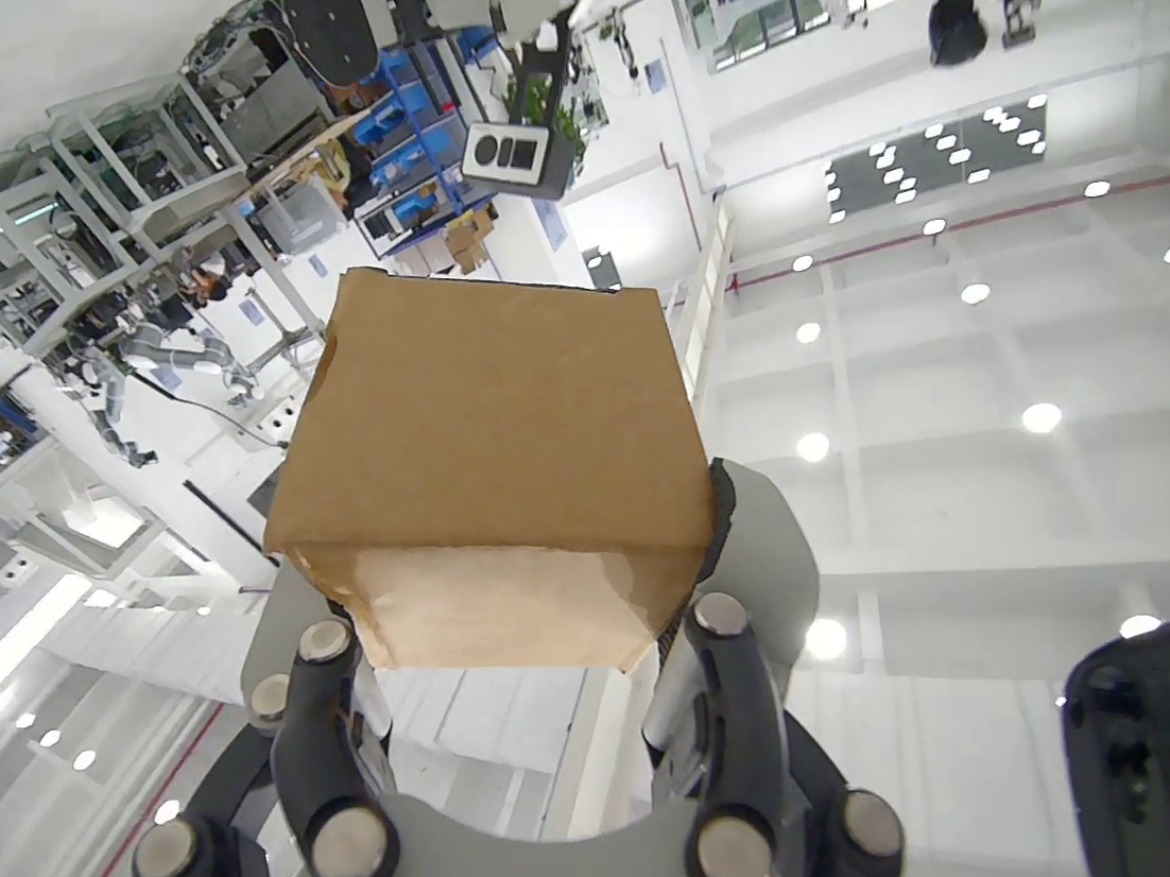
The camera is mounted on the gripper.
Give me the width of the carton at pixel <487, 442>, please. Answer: 8.0 centimeters.
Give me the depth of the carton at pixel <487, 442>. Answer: 9.9 centimeters.
